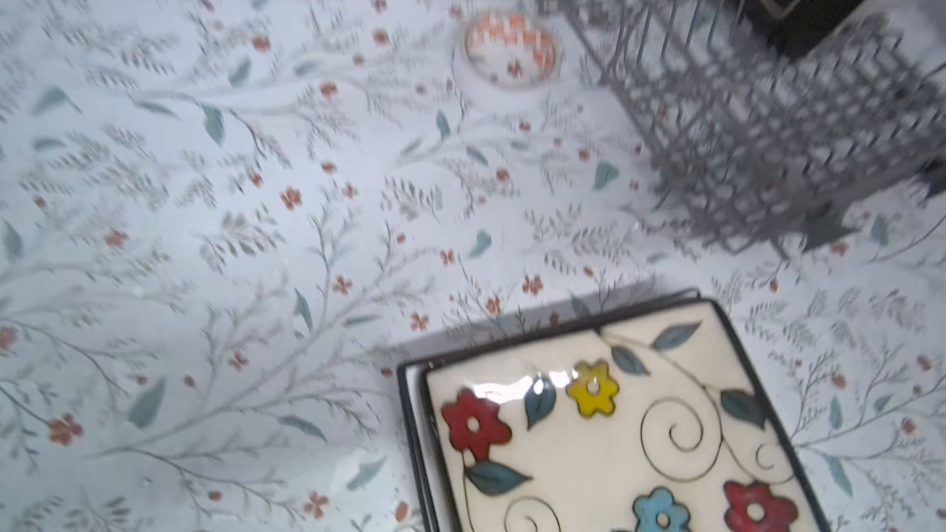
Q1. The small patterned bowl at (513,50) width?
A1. 8.6 centimeters

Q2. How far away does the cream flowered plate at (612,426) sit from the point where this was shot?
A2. 25.9 centimeters

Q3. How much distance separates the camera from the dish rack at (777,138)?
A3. 38.4 centimeters

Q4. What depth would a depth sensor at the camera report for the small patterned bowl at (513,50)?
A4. 38.6 centimeters

